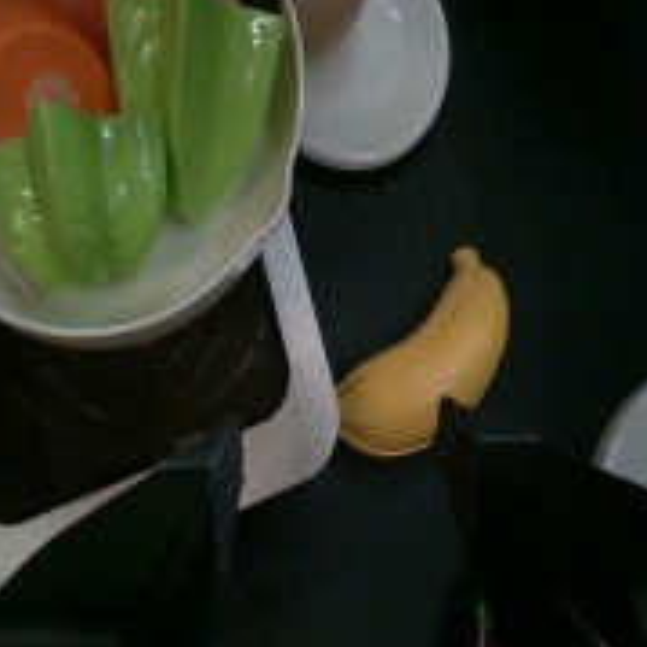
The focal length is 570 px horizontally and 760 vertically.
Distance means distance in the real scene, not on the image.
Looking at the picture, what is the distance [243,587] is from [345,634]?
4.3 centimetres

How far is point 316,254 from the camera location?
0.26 metres

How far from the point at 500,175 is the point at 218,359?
0.16 meters

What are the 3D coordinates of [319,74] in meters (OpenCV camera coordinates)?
(-0.002, -0.086, 0.267)

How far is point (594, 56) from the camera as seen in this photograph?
0.31 meters

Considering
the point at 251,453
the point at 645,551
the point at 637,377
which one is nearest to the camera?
the point at 645,551

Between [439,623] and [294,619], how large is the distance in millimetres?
59

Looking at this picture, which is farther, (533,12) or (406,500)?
(533,12)

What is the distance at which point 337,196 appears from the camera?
0.866ft

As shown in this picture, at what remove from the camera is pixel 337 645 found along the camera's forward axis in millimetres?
219

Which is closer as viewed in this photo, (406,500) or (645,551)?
(645,551)

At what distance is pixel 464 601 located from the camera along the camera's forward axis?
0.757 feet

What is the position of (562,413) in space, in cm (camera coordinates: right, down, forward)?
(10.7, 3.1, 25.5)

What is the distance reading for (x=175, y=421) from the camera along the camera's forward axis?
208 millimetres

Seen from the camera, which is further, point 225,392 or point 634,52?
point 634,52

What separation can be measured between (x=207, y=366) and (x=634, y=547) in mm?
161

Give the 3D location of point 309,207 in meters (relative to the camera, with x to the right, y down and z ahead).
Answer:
(-0.007, -0.039, 0.261)

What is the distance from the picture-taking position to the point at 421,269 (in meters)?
0.26

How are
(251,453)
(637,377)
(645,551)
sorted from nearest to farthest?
(645,551), (251,453), (637,377)

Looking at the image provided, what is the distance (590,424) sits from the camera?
0.26 m

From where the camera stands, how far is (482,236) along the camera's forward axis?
0.27 m

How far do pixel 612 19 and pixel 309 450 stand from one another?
0.25 m
